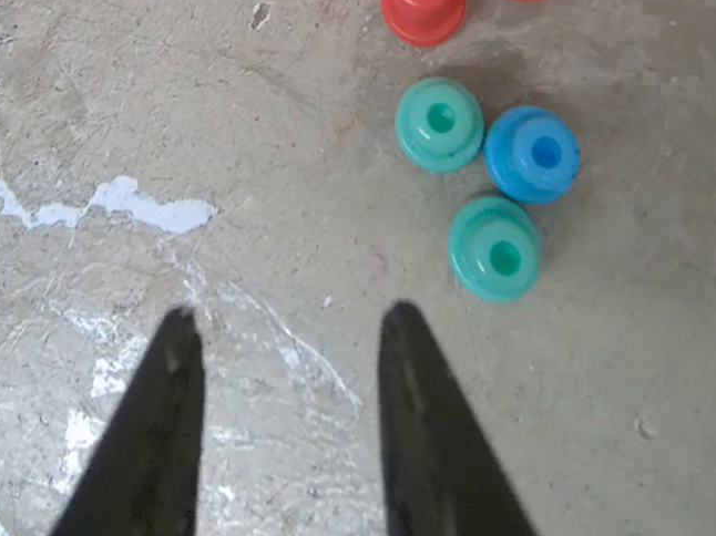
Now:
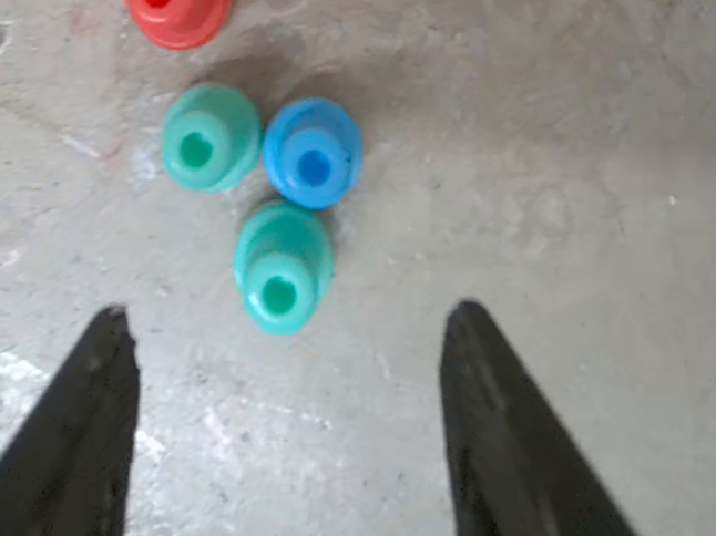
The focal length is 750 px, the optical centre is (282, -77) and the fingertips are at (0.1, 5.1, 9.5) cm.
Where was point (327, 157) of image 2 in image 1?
[559, 145]
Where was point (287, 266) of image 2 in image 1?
[519, 237]
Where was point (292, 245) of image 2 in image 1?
[515, 222]
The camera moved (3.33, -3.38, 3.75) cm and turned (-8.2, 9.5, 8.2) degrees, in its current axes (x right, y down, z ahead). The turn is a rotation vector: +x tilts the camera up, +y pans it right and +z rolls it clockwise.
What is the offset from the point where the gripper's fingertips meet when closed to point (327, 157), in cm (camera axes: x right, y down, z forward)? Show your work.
Same point in image 1: (559, 145)
Lens distortion: small
Without the rotation = (559, 145) rotated by (8.2, -9.5, -8.2) degrees = (438, -5)
Parallax in y = -5 - 157 = -162 px
Pixels from centre = -5 - (-77) = 72 px
Depth = (focal length * move down - pixels from centre * move ahead) / parallax = (750 * (-3.38) - 72 * 3.75) / (-162) = (-2535 - 270) / (-162) = -2805 / (-162) = 17.3 cm
Right of the camera: about 1.0 cm
Down from the camera: about 5.0 cm
Offset = (right, down, depth) - fingertips = (1.0, 5.0, 17.3) - (0.1, 5.1, 9.5) = (0.9, -0.1, 7.8) cm
Between the fingers? no
